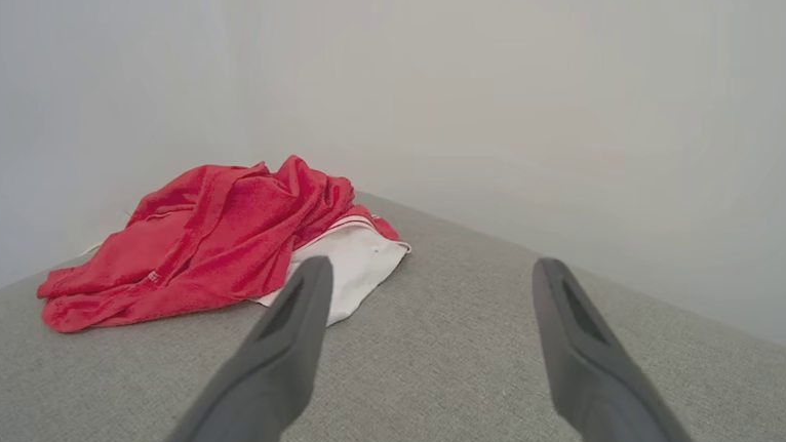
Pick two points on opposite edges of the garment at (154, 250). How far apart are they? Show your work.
True span ≈ 26.6 cm
Opposite edges: (46, 278), (353, 201)
Span in pixels = √((353 − 46)² + (278 − 201)²) = 317 px
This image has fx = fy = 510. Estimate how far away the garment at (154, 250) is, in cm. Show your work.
Depth = focal length × true span / span in pixels = 510 × 26.6 / 317 = 42.8 cm
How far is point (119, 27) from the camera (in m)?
0.813
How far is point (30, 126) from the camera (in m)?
0.753
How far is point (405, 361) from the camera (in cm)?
33.3
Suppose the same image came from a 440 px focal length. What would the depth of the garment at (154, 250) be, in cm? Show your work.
Depth = focal length × true span / span in pixels = 440 × 26.6 / 317 = 36.9 cm
